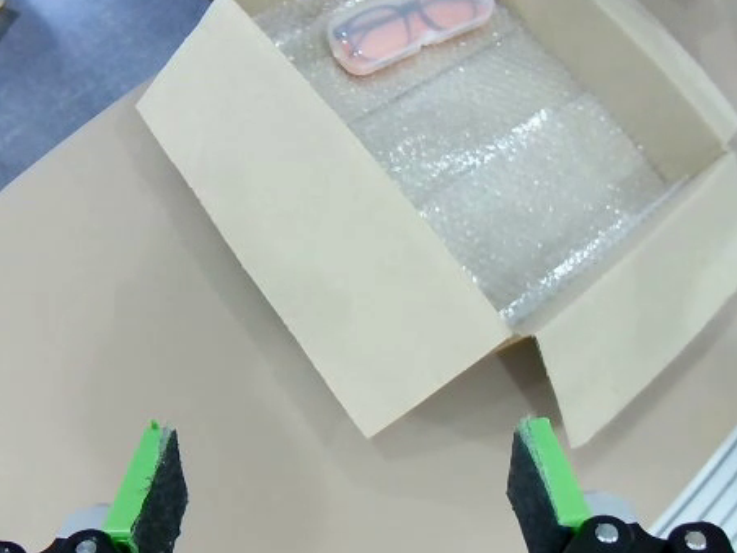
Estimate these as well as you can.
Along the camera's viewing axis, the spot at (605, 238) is 48.3 cm out.
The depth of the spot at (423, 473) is 43.3 cm.
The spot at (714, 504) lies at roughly 56.6 cm from the camera.
